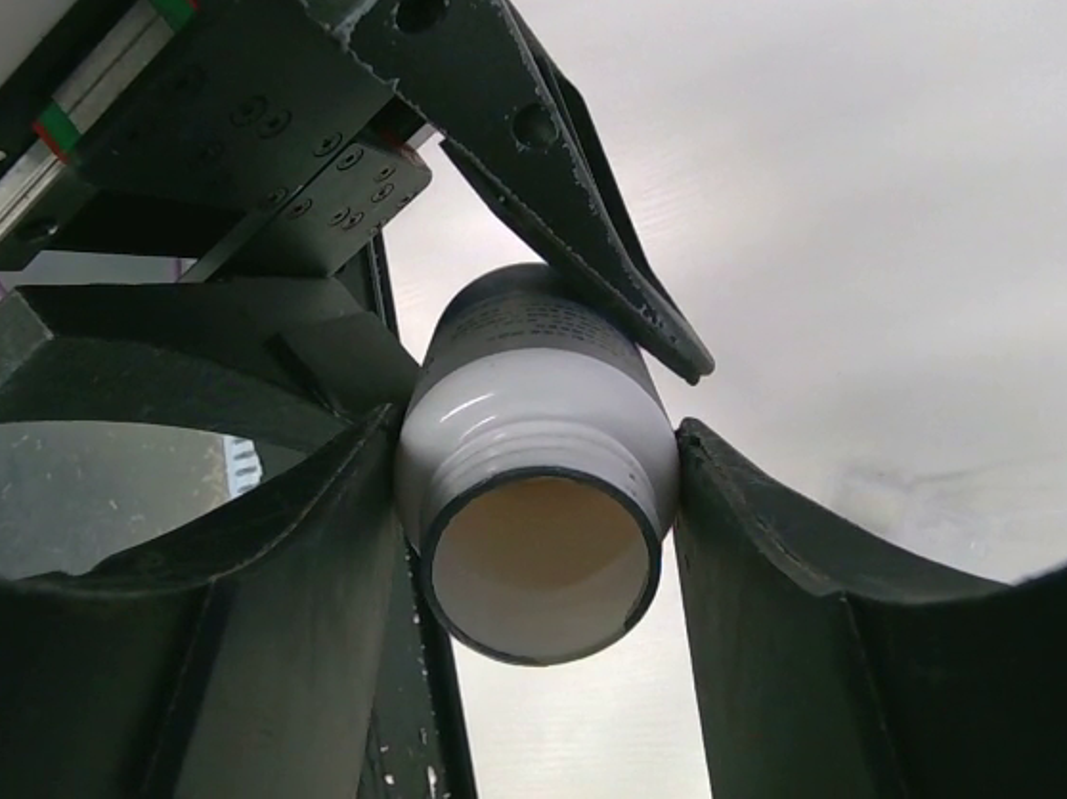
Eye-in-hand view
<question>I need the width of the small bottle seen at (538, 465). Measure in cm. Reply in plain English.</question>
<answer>The estimated width of the small bottle seen at (538, 465) is 4.7 cm.</answer>
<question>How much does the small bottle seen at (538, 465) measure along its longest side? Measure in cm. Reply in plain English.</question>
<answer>From one end to the other, the small bottle seen at (538, 465) is roughly 6.6 cm.</answer>
